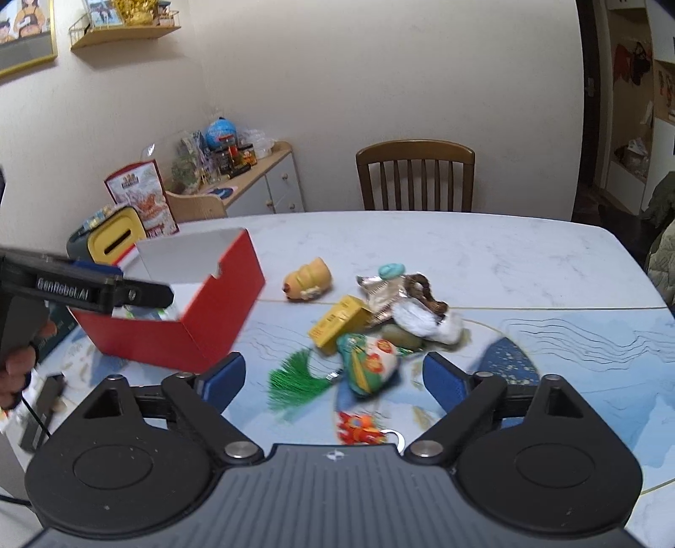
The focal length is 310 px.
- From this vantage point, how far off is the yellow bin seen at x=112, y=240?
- 66.9 centimetres
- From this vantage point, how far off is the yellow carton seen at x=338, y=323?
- 40.3 centimetres
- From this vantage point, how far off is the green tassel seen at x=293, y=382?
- 38.5 centimetres
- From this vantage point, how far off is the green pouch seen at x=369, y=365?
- 34.2 centimetres
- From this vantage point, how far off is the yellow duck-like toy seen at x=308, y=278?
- 49.3 centimetres
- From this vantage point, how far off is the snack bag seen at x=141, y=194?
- 75.1 centimetres
